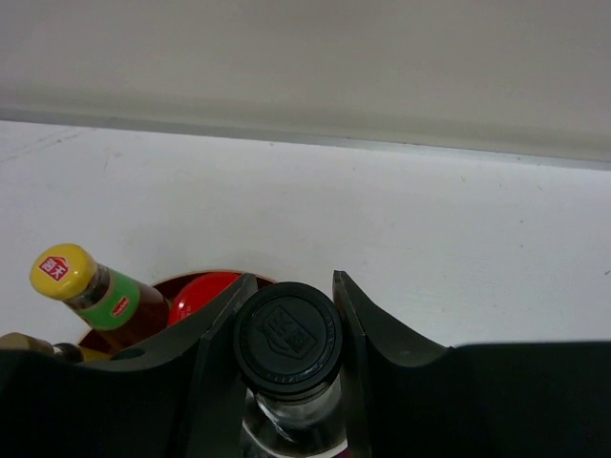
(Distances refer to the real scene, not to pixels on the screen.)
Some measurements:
line length the spot at column 251, row 332 to the spot at column 97, row 111 ... 0.59 m.
nearer to lens (the spot at column 322, row 74 / the spot at column 97, row 111) ... The spot at column 322, row 74.
distance the spot at column 322, row 74 to the spot at column 290, row 370 ... 0.41 m.
distance the spot at column 568, row 156 to the spot at column 262, row 231 ... 0.41 m.
the spot at column 568, row 156 depth value ... 0.48 m.
farther from viewpoint the spot at column 302, row 131 vs the spot at column 262, row 231 ... The spot at column 302, row 131.
the spot at column 251, row 332 camera depth ... 0.10 m.
